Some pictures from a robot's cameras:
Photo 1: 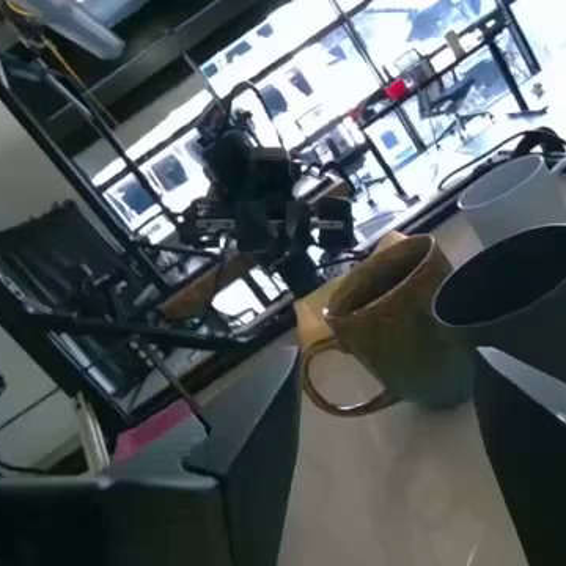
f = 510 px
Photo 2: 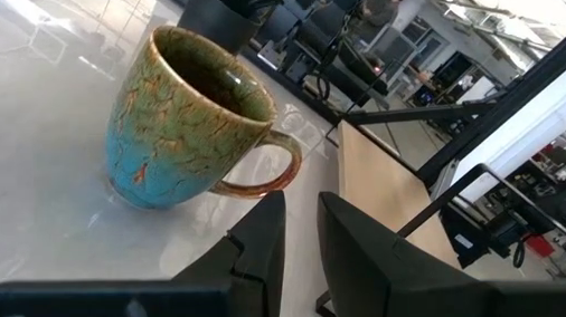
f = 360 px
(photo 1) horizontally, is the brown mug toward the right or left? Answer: right
